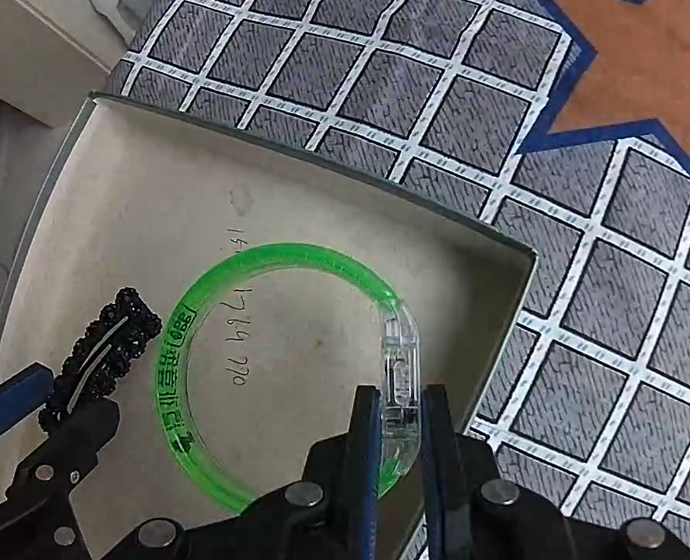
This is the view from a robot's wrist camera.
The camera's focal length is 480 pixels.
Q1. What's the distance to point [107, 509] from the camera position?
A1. 198 mm.

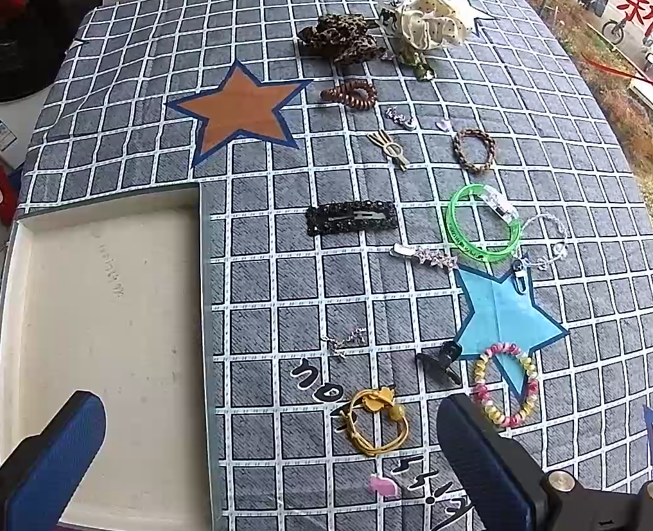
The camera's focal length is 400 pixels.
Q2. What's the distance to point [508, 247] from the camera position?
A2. 354 mm.

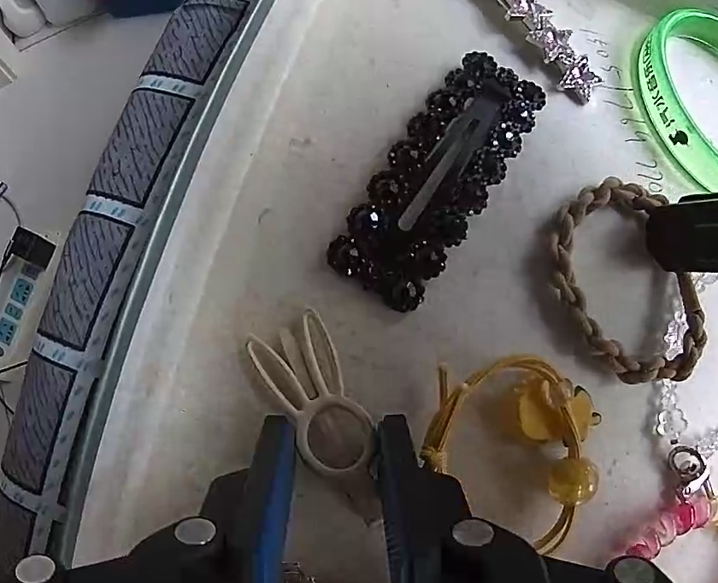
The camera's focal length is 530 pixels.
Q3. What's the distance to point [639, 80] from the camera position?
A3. 154 mm.

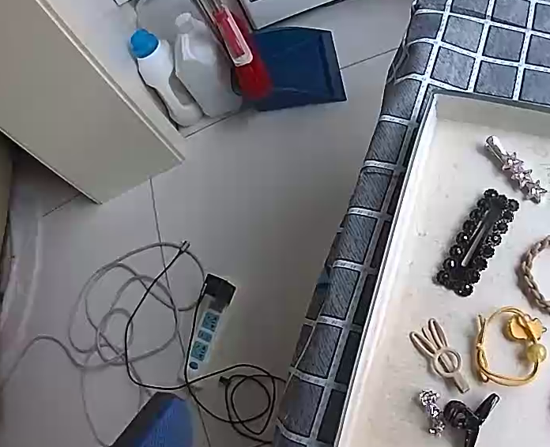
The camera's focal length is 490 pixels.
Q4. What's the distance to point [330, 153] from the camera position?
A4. 1065 mm.

